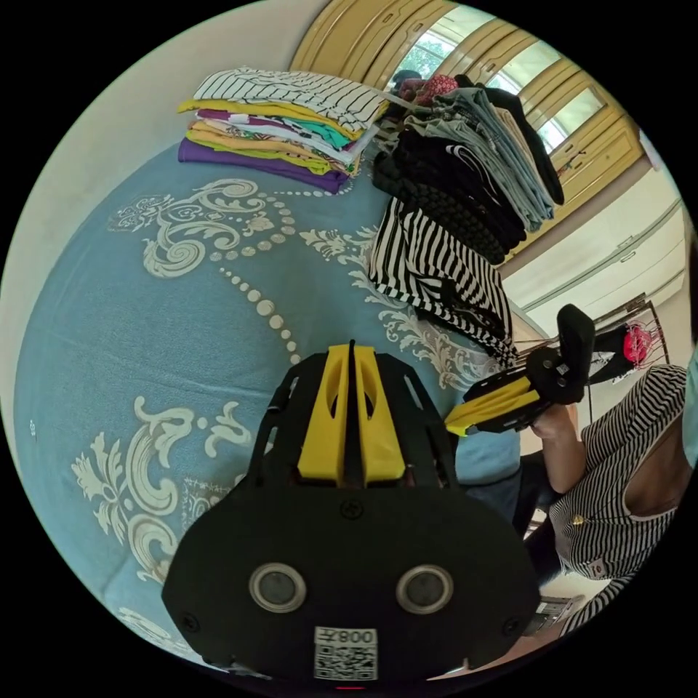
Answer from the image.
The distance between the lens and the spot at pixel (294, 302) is 8.5 inches.
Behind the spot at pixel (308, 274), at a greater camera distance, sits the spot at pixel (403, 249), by 2.4 inches.
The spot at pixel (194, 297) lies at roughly 6.9 inches from the camera.
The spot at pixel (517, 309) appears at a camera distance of 62.5 inches.
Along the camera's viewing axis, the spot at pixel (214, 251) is 7.7 inches out.
